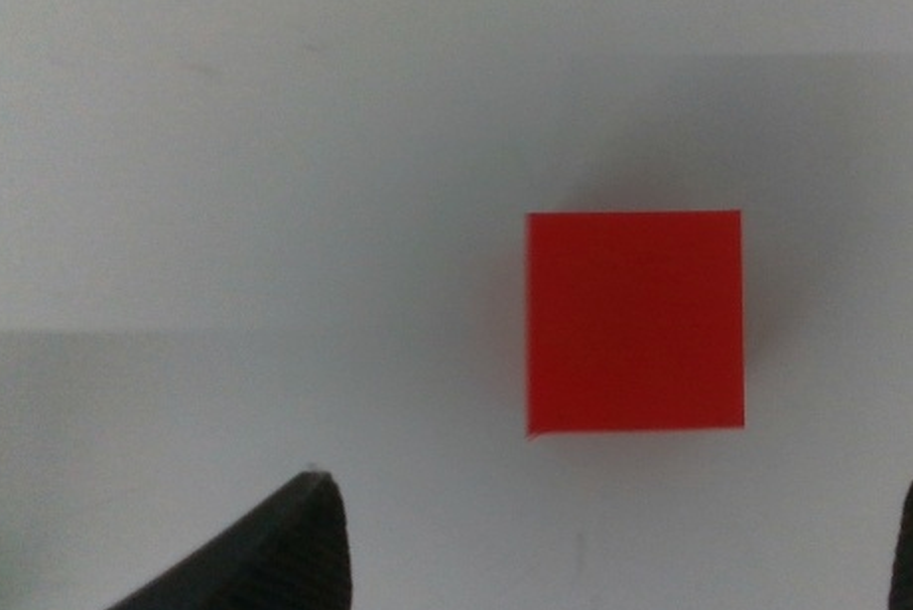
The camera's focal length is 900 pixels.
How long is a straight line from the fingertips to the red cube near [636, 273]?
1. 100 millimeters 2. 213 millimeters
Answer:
1
